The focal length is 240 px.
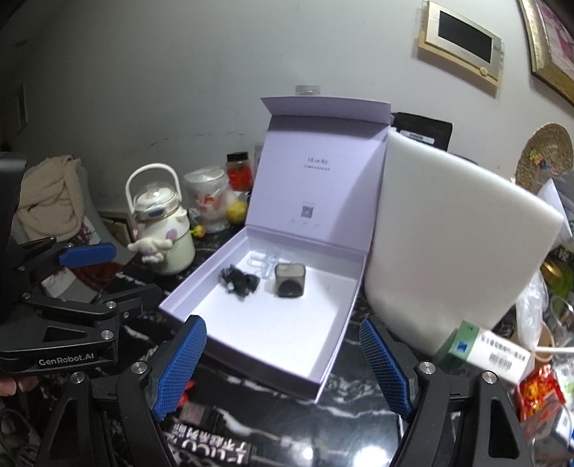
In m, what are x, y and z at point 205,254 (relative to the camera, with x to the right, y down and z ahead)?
(-0.163, 0.040, 0.458)

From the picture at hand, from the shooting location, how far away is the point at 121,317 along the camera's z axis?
11.6 centimetres

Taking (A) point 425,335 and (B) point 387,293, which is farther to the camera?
(B) point 387,293

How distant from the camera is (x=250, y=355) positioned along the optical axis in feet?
0.70

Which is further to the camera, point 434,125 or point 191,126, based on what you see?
point 191,126

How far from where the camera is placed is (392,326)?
0.29m

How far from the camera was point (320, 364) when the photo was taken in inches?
10.14

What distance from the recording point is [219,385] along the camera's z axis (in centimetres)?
23.3

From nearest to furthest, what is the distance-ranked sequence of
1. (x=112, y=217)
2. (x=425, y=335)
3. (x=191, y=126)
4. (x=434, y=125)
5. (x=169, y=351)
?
(x=169, y=351), (x=425, y=335), (x=434, y=125), (x=191, y=126), (x=112, y=217)

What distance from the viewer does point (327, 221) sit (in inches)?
14.88

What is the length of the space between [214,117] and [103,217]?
0.83 meters

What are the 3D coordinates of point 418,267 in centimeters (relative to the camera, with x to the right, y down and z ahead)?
(15.6, 3.7, 25.0)

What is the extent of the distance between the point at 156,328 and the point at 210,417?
181 mm

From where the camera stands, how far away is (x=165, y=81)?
0.56m

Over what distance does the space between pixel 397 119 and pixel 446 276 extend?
29.6cm

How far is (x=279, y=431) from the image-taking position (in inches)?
7.36

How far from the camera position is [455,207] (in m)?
0.19

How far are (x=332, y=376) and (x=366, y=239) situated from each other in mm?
206

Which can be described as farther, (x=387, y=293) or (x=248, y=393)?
(x=387, y=293)

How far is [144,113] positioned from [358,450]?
3.192 feet

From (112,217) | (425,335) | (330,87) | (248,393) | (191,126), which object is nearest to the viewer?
(248,393)

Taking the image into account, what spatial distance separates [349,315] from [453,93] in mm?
557

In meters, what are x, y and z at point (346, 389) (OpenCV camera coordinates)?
(0.070, 0.179, 0.228)
